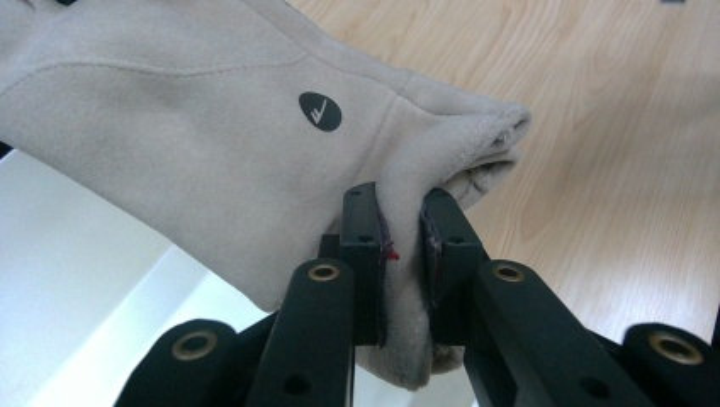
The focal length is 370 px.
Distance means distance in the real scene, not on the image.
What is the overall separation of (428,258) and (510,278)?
20 millimetres

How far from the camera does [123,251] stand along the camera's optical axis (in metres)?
0.34

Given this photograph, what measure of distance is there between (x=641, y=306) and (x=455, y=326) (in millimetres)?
247

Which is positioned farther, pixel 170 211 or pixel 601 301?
pixel 601 301

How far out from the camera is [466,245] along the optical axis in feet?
0.25

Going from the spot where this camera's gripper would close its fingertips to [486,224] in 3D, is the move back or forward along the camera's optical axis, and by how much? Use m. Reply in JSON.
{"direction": "forward", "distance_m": 0.189}

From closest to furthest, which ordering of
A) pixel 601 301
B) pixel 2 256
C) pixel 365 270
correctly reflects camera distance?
pixel 365 270
pixel 601 301
pixel 2 256

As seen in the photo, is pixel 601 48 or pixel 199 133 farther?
pixel 601 48

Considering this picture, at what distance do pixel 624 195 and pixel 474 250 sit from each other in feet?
0.95

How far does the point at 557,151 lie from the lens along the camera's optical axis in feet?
1.07

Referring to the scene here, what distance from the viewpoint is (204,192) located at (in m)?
0.10

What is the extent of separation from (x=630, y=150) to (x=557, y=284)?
0.15m

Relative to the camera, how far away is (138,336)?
295 mm

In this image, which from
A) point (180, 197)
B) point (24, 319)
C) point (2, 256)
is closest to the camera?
point (180, 197)

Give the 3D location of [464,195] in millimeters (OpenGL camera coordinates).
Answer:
(34, 3, -122)

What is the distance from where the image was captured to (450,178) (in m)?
0.12

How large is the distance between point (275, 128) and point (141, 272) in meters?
0.27

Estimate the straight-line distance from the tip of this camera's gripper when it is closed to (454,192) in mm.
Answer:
24

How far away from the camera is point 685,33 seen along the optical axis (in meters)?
0.37

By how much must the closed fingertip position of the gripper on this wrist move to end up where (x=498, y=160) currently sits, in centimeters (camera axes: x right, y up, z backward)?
(3.9, 2.3, -1.5)

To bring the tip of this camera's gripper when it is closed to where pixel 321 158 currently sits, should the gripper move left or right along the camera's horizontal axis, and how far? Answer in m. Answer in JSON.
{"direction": "left", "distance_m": 0.023}

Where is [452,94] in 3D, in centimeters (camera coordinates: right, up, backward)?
(3.8, 4.6, -15.3)

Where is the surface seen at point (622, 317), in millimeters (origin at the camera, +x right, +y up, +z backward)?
(179, -78, -250)

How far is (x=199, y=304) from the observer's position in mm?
302

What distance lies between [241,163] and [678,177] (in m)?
0.35

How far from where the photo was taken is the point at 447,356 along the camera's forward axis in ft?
0.28
